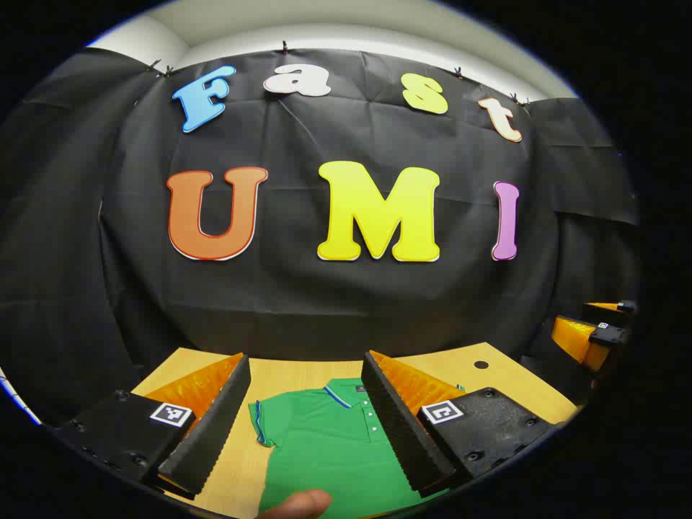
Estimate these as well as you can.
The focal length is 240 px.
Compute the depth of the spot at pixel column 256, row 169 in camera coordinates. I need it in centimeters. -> 56.6 centimetres
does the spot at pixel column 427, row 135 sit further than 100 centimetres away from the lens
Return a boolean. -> False
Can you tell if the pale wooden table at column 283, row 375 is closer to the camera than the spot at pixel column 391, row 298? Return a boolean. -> True
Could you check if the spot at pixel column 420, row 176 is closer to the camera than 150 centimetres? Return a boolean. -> True
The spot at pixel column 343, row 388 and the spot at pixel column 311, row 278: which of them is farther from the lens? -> The spot at pixel column 311, row 278
